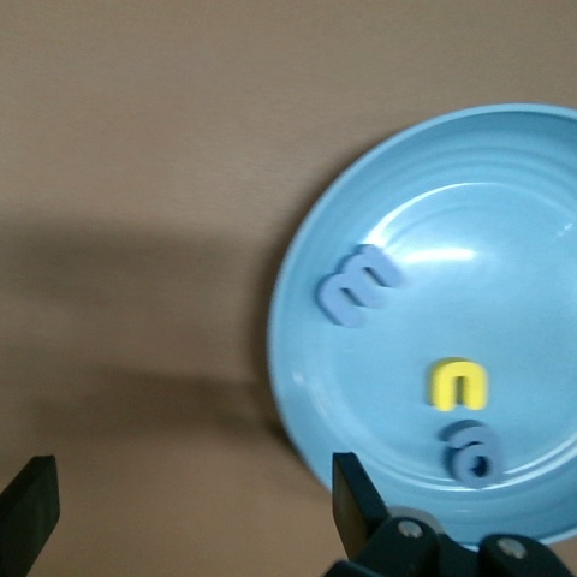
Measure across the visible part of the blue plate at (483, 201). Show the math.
Actual size: about 18.3 cm
Opposite edges: (438, 118), (438, 518)
Size in pixels = 518 - 118 = 400 px
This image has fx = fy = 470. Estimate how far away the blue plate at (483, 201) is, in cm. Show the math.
Distance = focal length * actual size / size in pixels = 470 * 18.3 / 400 = 21.5 cm
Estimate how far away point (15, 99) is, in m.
0.212
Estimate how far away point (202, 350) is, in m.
0.226
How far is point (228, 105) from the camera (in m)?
0.211
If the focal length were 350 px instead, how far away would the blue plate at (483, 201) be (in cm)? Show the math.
Distance = focal length * actual size / size in pixels = 350 * 18.3 / 400 = 16.0 cm
